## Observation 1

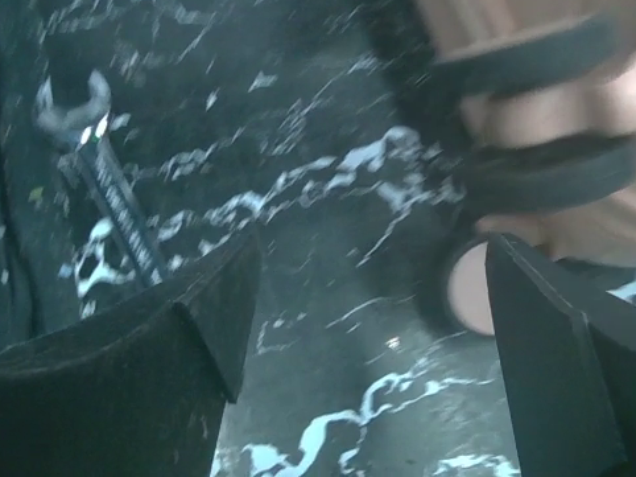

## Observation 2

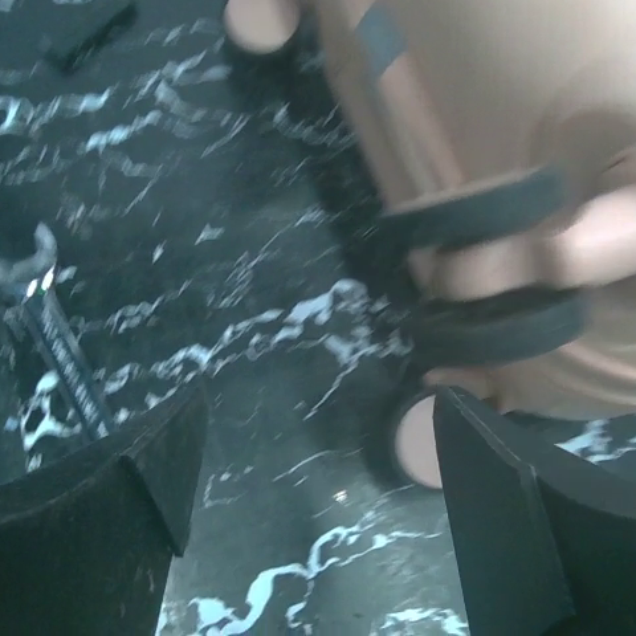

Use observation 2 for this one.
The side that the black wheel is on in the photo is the right.
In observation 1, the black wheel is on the right.
